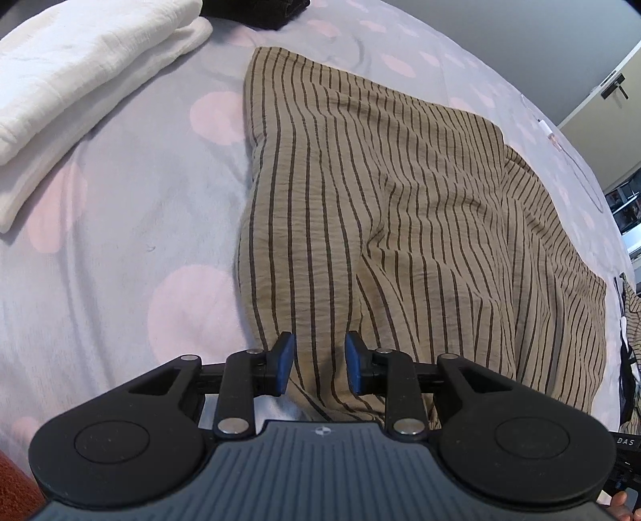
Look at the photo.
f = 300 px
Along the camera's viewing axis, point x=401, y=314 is one hundred ninety millimetres out.
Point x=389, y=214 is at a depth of two hundred thirty-eight millimetres.
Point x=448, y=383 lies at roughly seventy-eight millimetres from the camera.
